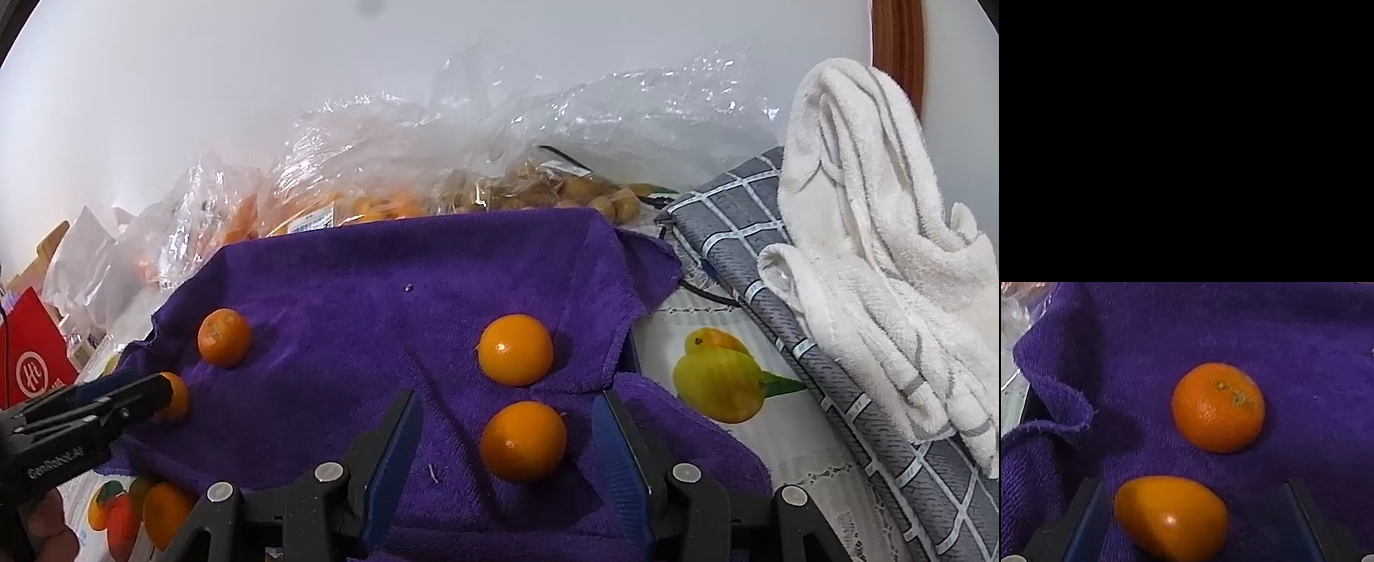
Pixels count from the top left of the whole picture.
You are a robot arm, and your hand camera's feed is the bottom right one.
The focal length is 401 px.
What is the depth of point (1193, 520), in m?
0.128
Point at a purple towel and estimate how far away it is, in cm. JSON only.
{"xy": [1363, 390], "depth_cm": 22.3}
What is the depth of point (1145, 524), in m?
0.128
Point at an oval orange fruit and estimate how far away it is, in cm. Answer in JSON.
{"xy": [1171, 520], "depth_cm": 12.7}
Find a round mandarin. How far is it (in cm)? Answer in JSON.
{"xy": [1218, 407], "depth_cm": 16.4}
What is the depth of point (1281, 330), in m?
0.254
